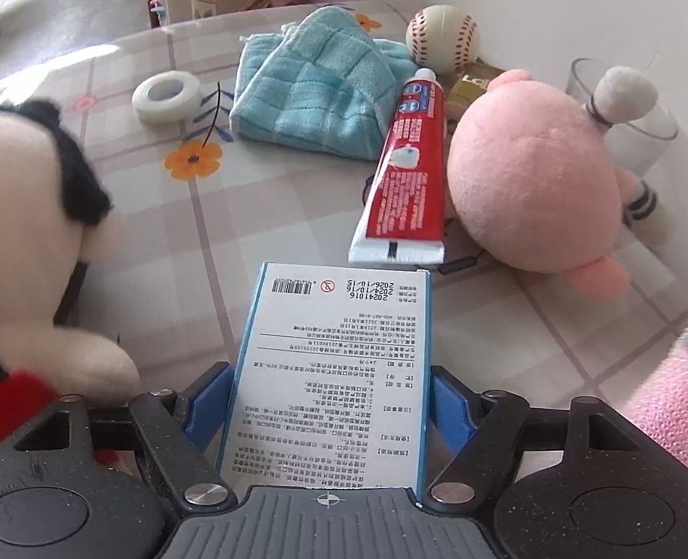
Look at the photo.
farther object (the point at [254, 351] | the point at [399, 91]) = the point at [399, 91]
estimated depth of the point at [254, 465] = 4.5 in
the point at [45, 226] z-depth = 4.2 in
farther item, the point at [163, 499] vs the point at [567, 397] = the point at [567, 397]
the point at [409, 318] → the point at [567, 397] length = 3.3 in
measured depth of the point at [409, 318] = 5.3 in
